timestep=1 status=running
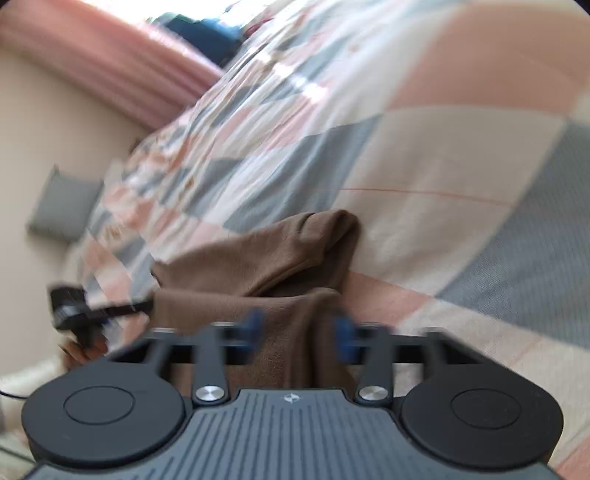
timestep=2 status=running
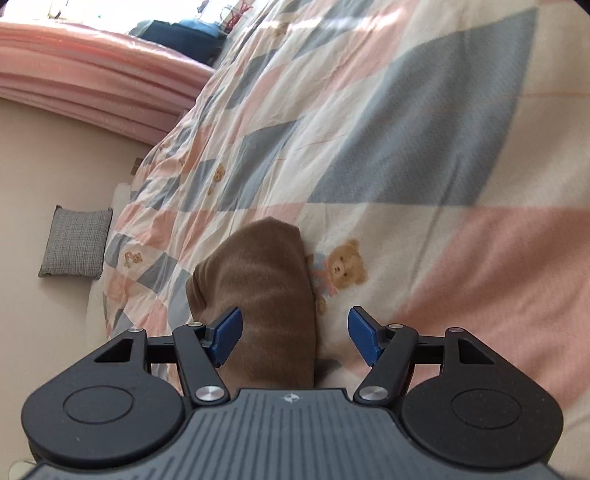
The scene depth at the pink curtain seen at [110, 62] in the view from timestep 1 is 1.225 m.
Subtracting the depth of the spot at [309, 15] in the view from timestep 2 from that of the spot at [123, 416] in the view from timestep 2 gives -0.348 m.
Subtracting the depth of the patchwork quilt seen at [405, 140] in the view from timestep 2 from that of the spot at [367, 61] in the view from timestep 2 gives 0.051 m.
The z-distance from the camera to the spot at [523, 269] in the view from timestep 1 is 0.108 m.
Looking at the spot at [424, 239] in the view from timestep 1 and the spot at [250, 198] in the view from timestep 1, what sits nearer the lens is the spot at [424, 239] in the view from timestep 1.
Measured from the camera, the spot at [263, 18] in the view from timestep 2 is 0.587 m away.
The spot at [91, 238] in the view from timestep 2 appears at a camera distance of 1.172 m.
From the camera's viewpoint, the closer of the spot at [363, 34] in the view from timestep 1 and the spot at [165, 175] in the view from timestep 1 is the spot at [363, 34] in the view from timestep 1.
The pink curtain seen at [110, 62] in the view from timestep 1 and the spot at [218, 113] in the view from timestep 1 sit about 1.415 m from each other.
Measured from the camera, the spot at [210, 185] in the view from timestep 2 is 0.519 m away.
